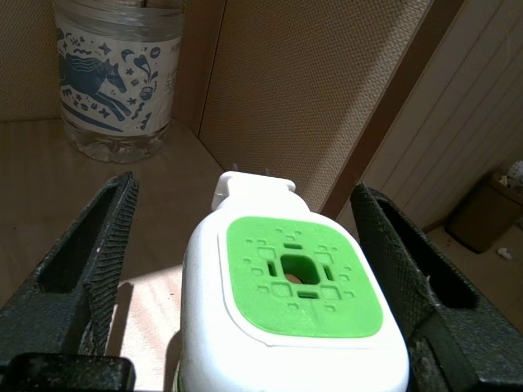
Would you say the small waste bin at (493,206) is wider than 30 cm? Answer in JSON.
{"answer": false}
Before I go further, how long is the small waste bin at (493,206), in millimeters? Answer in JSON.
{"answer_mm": 276}
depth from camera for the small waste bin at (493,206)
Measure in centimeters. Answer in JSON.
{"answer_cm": 130.9}
